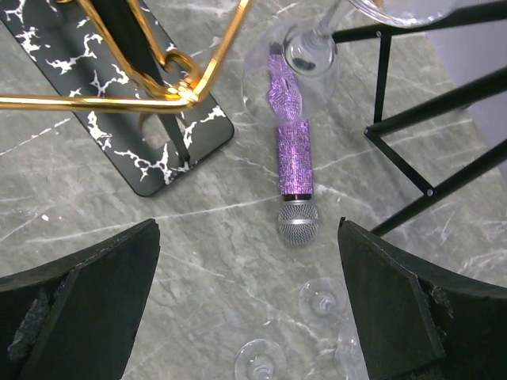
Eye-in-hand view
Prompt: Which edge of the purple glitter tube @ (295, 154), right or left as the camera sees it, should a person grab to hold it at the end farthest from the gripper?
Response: right

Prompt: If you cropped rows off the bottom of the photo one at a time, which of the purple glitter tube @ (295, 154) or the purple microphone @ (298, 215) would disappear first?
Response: the purple microphone

